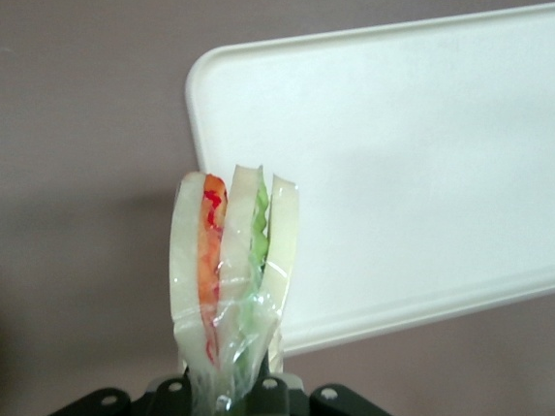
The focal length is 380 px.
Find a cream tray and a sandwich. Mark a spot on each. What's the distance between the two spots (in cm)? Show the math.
Cream tray: at (405, 164), depth ≈ 33.6 cm
Sandwich: at (230, 262), depth ≈ 13.9 cm
Gap in the image plane ≈ 14.3 cm
Depth gap = 33.6 − 13.9 = 19.7 cm
Total distance = √(gap in the image plane² + depth gap²) = √(14.3² + 19.7²) = 24.3 cm
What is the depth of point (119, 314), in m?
0.323
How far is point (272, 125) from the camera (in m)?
0.312
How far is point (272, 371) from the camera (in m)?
0.132
